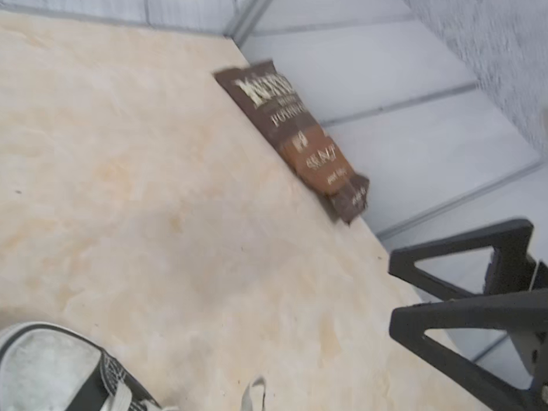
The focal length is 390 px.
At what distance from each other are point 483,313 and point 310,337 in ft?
0.85

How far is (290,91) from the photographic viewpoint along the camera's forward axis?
2.221 ft

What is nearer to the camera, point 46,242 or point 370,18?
point 46,242

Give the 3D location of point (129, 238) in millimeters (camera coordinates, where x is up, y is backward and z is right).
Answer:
(-27, -323, -126)

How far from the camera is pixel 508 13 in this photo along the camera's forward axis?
60.0cm

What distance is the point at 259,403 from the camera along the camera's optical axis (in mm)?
326

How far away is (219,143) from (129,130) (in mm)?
132

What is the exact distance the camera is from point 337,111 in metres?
0.70

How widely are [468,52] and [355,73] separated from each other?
143mm

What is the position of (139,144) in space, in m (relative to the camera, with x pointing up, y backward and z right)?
(0.060, -0.397, -0.142)

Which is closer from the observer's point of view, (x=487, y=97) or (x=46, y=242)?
(x=46, y=242)

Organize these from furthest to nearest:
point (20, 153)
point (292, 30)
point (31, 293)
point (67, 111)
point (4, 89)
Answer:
point (292, 30) → point (67, 111) → point (4, 89) → point (20, 153) → point (31, 293)

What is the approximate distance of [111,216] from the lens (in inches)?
12.64

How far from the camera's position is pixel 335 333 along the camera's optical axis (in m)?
0.45

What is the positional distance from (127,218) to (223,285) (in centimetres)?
11.0

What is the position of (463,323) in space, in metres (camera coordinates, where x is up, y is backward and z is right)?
(-0.047, -0.187, 0.076)

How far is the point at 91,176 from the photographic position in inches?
12.97

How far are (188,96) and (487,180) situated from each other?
43.0 cm

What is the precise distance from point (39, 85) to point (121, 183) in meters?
0.12

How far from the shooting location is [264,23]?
724 millimetres

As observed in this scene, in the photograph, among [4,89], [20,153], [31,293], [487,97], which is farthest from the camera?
[487,97]

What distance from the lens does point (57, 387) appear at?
0.615ft

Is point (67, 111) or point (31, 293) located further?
point (67, 111)
